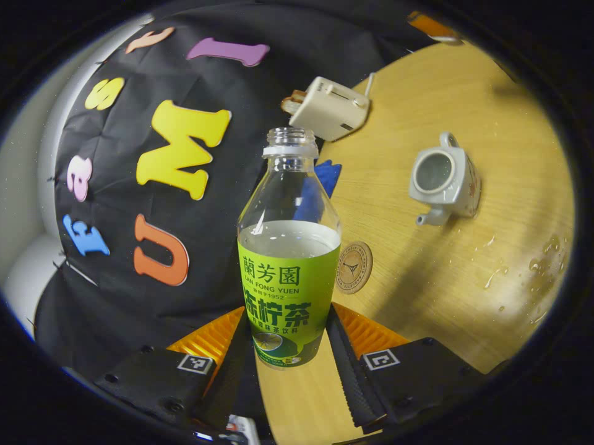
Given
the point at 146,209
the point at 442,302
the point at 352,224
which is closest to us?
the point at 442,302

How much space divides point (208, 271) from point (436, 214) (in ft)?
2.363

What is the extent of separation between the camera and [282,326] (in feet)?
0.332

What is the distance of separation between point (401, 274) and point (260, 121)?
1.993 feet

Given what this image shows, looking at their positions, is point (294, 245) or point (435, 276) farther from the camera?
point (435, 276)

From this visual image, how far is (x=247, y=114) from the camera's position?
0.535 meters

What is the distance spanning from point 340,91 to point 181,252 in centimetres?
75.5

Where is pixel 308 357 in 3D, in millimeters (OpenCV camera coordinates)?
(11, 120, 121)

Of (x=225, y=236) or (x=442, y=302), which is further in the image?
(x=225, y=236)

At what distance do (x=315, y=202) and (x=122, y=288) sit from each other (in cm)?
103.4

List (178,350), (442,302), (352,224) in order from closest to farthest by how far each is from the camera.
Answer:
1. (178,350)
2. (442,302)
3. (352,224)

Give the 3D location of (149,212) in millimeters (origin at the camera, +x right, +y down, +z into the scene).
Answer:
(-535, -47, 574)

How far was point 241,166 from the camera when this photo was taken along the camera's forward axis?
0.585 m

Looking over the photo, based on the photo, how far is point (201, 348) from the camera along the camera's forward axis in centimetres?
7.6

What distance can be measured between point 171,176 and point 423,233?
2.266 feet

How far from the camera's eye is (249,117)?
1.772 ft

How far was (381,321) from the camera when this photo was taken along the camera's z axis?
205mm

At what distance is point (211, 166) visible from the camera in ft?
1.861

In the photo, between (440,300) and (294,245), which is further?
(440,300)

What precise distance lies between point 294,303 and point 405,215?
0.216 m

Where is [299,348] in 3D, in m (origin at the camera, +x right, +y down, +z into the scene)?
(0.003, 0.099, 0.111)

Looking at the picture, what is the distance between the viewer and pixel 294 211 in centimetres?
9.5

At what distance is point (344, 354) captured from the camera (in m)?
0.078
